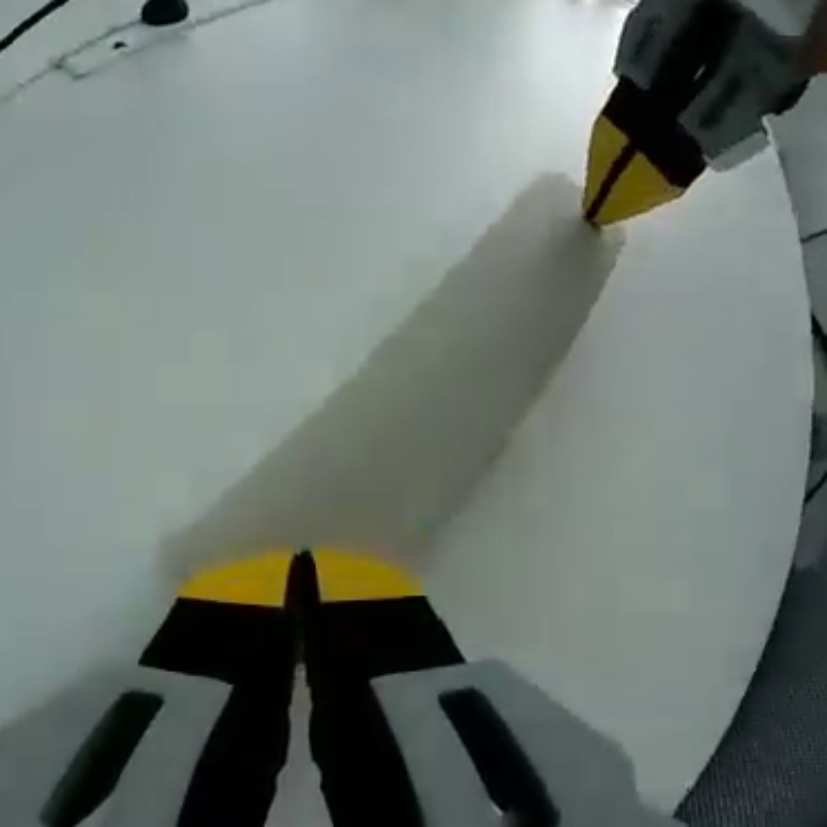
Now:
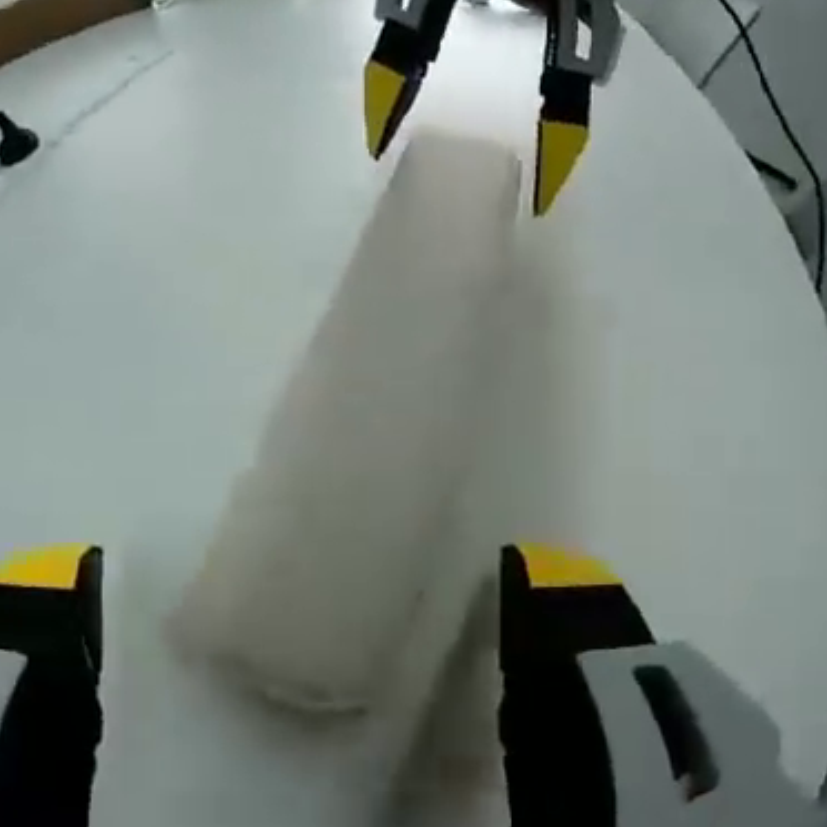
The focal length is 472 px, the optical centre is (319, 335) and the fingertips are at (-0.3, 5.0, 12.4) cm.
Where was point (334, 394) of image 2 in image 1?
[394, 398]
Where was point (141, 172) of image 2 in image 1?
[281, 89]
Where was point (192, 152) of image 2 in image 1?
[336, 91]
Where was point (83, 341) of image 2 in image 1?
[174, 236]
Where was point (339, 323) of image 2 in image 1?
[419, 327]
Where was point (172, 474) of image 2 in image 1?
[216, 409]
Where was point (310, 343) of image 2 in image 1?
[387, 337]
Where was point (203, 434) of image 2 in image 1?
[259, 381]
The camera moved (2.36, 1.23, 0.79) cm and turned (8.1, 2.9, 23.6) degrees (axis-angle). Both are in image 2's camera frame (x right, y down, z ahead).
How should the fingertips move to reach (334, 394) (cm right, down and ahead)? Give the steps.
Match in image 1: (394, 398)
Lens distortion: small
Corrected for the turn = (394, 398) rotated by (-8.1, -2.9, -23.6) degrees = (405, 433)
Parallax in x = 405 − 334 = 71 px
Pixels from centre = 405 − 319 = 86 px
Depth = (focal length × move right − pixels from centre × move ahead) ÷ parallax = (472 × 2.36 − 86 × 0.79) ÷ 71 = (1113.92 − 67.94) ÷ 71 = 1045.98 ÷ 71 = 14.7 cm
Right of the camera = (x − centre x) × depth ÷ focal length = (334 − 319) × 14.7 ÷ 472 = 0.5 cm
Down from the camera = (y − centre y) × depth ÷ focal length = (394 − 335) × 14.7 ÷ 472 = 1.8 cm
Offset = (right, down, depth) − fingertips = (0.5, 1.8, 14.7) − (-0.3, 5.0, 12.4) = (0.8, -3.2, 2.3) cm
Between the fingers? no
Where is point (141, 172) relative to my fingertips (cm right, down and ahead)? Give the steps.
Match in image 1: (281, 89)
Lens distortion: too large to triangulate
Depth by eye ≈ 25.7 cm
Right of the camera ≈ -10.7 cm
Down from the camera ≈ -9.8 cm
Offset = (right, down, depth) − fingertips = (-10.7, -9.8, 25.7) − (-0.3, 5.0, 12.4) = (-10.4, -14.8, 13.3) cm
Between the fingers? no
